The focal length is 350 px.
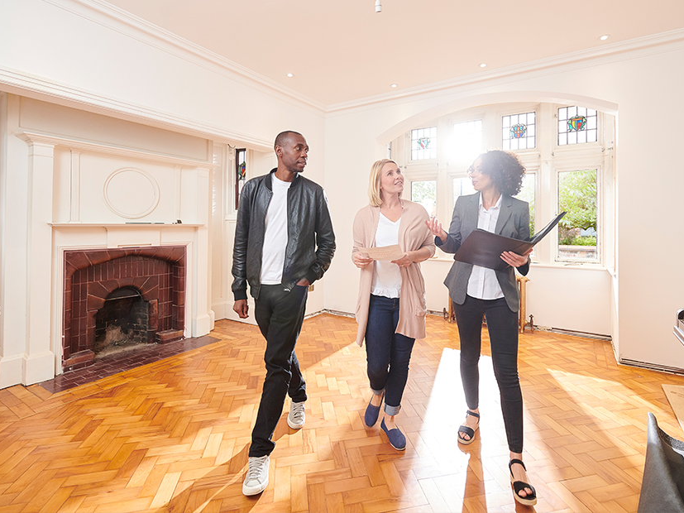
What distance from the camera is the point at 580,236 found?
16.2ft

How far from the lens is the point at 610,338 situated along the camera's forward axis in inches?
171

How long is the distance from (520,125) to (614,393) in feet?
13.7

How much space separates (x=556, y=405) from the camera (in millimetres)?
2622

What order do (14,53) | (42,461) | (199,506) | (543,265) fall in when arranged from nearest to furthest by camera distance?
1. (199,506)
2. (42,461)
3. (14,53)
4. (543,265)

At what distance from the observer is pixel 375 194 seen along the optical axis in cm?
206

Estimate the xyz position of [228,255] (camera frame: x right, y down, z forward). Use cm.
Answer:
(-174, -2, 545)

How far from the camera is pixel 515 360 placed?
1.76 metres

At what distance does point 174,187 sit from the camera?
441cm

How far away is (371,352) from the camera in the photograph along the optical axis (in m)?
2.07

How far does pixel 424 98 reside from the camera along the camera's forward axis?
483 cm

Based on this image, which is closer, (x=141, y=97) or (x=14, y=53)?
(x=14, y=53)

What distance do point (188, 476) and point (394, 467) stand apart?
1.13 metres

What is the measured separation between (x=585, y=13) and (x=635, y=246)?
228cm

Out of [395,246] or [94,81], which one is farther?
[94,81]

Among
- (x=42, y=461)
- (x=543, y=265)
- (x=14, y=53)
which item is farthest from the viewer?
(x=543, y=265)

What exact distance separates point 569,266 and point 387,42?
3776 mm

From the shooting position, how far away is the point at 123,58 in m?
3.34

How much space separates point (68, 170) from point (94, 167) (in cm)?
24

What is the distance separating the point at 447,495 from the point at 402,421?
72 centimetres

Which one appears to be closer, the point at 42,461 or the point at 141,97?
the point at 42,461

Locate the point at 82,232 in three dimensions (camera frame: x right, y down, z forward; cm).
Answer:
(-260, -24, 360)

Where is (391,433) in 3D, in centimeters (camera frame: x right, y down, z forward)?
(31, 109, 214)
